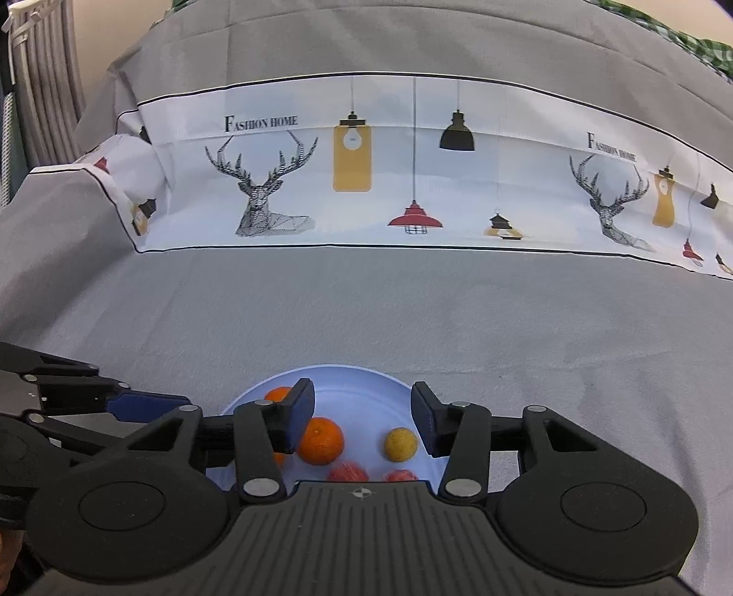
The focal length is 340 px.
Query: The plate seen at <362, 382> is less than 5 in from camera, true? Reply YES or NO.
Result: NO
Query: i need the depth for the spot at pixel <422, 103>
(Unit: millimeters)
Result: 457 mm
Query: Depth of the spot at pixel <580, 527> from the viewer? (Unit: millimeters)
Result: 40 mm
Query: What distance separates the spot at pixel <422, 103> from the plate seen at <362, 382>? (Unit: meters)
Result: 0.427 m
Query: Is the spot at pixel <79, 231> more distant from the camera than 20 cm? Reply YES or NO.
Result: YES
